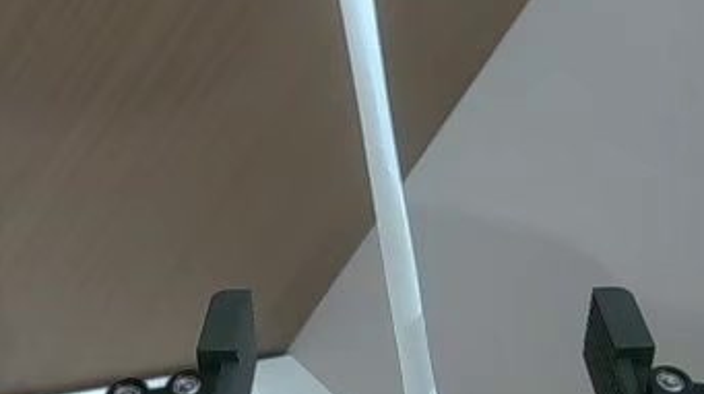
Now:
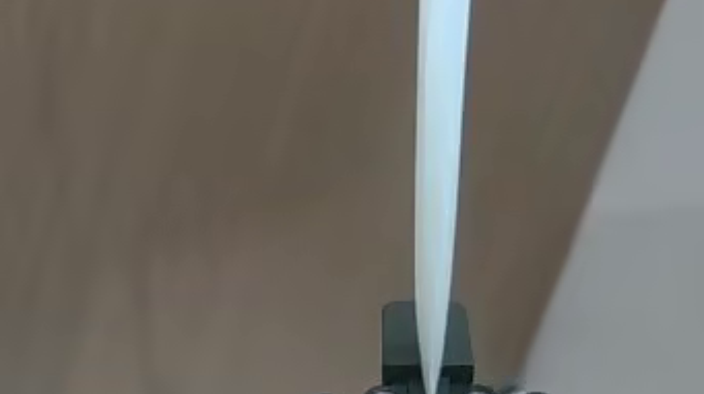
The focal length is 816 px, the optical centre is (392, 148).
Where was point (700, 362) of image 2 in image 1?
[460, 355]
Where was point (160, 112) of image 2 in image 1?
out of view
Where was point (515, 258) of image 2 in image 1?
[319, 222]
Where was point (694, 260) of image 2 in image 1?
[478, 263]
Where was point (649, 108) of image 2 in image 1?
[473, 116]
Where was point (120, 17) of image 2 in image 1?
out of view
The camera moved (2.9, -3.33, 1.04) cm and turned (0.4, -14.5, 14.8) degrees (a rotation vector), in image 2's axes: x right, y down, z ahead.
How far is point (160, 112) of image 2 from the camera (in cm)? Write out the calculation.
Same point in image 1: out of view, so can't triangulate
Depth ~ 34.4 cm
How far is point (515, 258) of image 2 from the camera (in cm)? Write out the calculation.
Same point in image 1: (319, 222)
Lens distortion: small
Corrected for the turn = (319, 222) rotated by (-0.4, 14.5, -14.8) degrees = (547, 218)
Shift in y = 218 - 258 = -40 px
Pixels from centre = 218 - 148 = 70 px
Depth = (focal length * move down - pixels from centre * move ahead) / shift = (816 * (-3.33) - 70 * 1.04) / (-40) = (-2717.28 - 72.8) / (-40) = -2790.08 / (-40) = 69.8 cm
